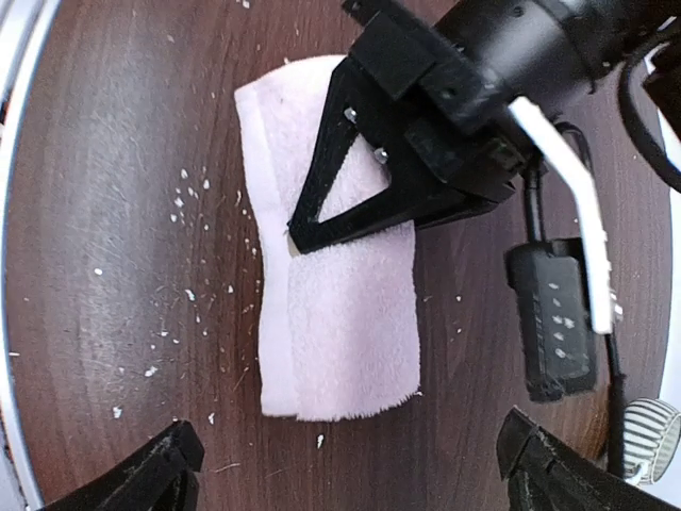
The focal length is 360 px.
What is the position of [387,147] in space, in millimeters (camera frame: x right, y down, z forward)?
(13, -32, 108)

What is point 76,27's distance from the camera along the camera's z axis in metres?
0.144

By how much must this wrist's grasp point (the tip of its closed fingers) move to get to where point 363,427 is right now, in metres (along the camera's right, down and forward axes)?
(0.009, 0.050, 0.109)

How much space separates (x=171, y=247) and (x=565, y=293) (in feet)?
0.557

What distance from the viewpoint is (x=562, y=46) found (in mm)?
84

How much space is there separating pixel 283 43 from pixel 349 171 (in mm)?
116

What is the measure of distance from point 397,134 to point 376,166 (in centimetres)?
2.5

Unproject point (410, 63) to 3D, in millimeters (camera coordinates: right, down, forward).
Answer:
(17, -51, 86)

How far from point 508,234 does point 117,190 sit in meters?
0.249

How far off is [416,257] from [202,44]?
0.179m

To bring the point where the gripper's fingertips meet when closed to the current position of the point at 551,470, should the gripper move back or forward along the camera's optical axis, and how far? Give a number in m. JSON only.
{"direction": "back", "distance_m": 0.027}

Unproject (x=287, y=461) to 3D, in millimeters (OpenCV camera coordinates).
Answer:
(-34, 121, 184)

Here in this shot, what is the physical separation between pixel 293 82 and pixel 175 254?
10.1 centimetres

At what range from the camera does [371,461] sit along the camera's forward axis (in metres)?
0.202

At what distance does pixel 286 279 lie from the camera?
147 millimetres

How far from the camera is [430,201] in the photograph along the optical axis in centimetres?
10.5

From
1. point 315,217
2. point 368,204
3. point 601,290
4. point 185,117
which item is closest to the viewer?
point 601,290

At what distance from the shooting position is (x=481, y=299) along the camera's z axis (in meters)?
0.232

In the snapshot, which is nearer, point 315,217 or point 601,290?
point 601,290

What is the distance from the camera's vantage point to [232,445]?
0.174m

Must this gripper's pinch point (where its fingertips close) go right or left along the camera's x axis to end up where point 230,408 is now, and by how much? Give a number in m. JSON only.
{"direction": "left", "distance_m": 0.063}

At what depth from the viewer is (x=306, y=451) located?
188 millimetres

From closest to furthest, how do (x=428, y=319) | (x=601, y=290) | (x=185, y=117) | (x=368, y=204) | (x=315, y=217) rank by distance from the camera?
1. (x=601, y=290)
2. (x=368, y=204)
3. (x=315, y=217)
4. (x=185, y=117)
5. (x=428, y=319)

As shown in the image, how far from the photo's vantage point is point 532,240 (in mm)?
107

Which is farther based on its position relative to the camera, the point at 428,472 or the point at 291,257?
the point at 428,472

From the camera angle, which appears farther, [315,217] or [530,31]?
[315,217]

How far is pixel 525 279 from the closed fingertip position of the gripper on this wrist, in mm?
69
